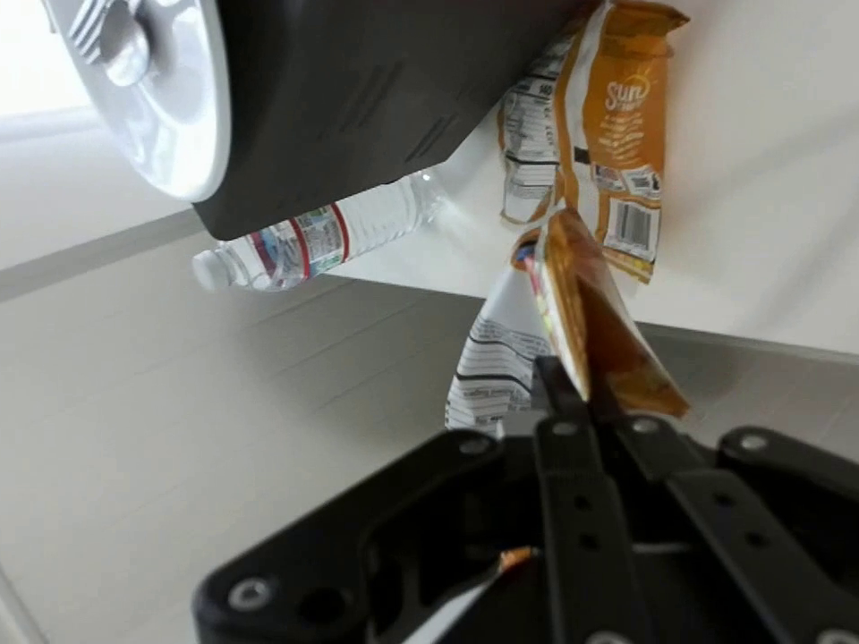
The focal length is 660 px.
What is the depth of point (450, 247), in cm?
56.4
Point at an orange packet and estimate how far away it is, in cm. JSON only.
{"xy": [601, 347], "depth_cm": 15.6}
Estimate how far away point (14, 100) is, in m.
0.691
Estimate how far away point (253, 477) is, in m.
1.016
